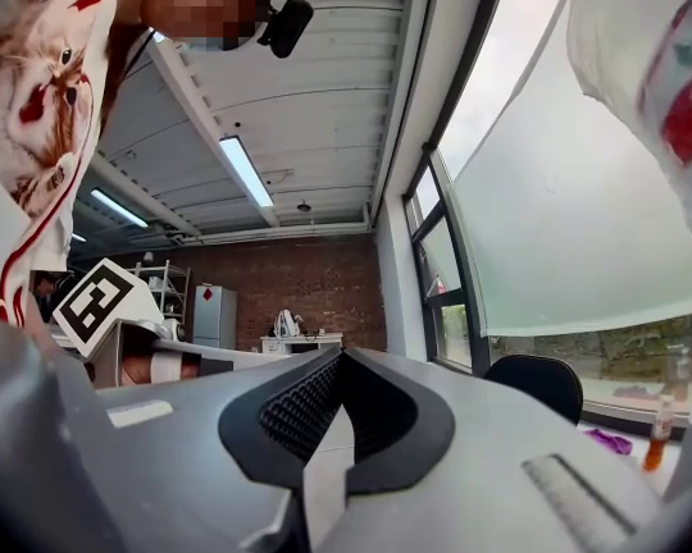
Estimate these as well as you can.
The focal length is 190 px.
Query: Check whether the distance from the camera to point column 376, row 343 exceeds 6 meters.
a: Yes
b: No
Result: b
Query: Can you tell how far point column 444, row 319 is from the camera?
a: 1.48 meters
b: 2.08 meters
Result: b
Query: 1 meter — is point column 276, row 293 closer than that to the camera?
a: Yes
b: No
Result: b
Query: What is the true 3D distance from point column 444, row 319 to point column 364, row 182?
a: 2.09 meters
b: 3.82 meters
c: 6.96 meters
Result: a
